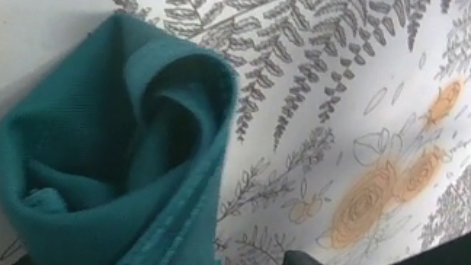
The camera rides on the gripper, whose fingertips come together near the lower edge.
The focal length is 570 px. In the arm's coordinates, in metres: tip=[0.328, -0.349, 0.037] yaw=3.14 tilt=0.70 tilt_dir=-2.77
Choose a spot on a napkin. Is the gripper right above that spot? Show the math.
Napkin: pixel (108, 157)
Spot straight below the gripper: (125, 223)
Error right in the image ~ -0.009 m
Error up in the image ~ 0.030 m
Image right, in the arm's axes = (cos(yaw), sin(yaw)) = (cos(3.14), sin(3.14)) = (-1.000, 0.002)
Image up, in the arm's axes = (-sin(yaw), cos(yaw)) = (-0.002, -1.000)
Move = error right * image right + error up * image up = -0.009 * (-1.000, 0.002) + 0.030 * (-0.002, -1.000) = (0.009, -0.030) m
Goal = tip + move = (0.328, -0.349) + (0.009, -0.030) = (0.337, -0.379) m
Length of the move = sqrt(0.009**2 + (-0.030)**2) = 0.031 m
Lined up (within 0.02 m)? 0.031 >= 0.02, so no
